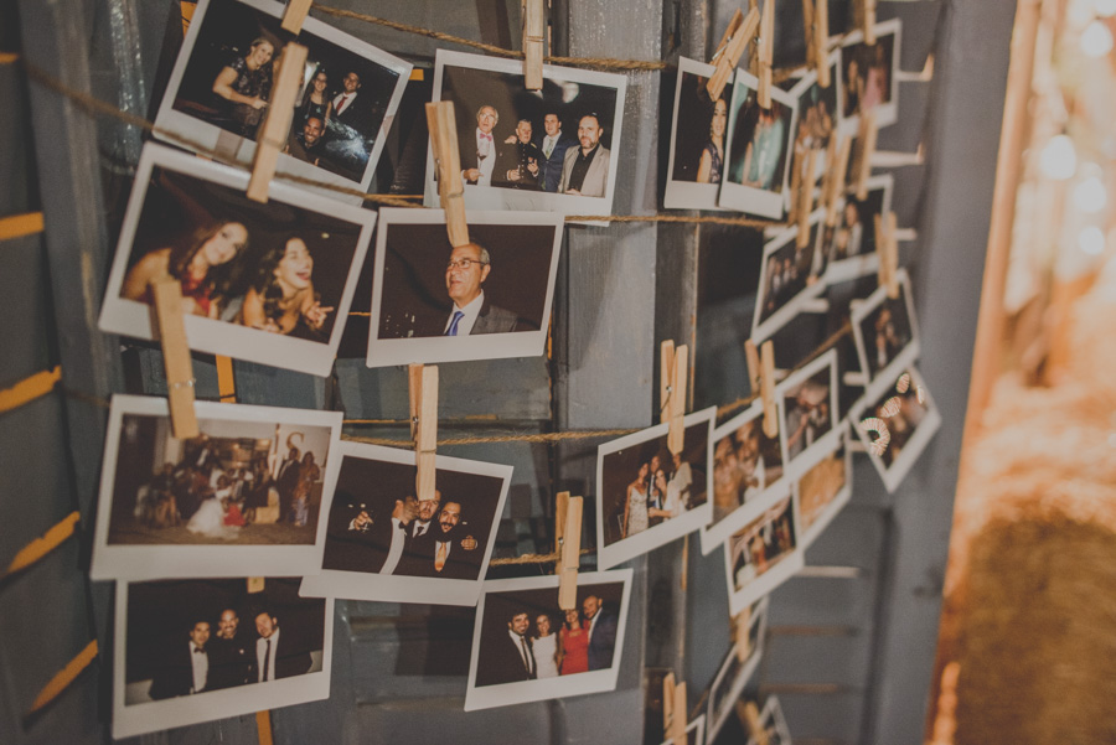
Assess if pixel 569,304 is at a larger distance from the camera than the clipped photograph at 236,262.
Yes.
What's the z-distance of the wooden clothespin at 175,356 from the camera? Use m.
About 0.298 meters.
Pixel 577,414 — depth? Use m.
About 0.426 meters.
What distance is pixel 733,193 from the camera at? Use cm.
About 42.4 centimeters.
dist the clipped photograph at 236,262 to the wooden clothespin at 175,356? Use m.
About 0.050 meters.
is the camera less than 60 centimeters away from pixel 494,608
Yes.
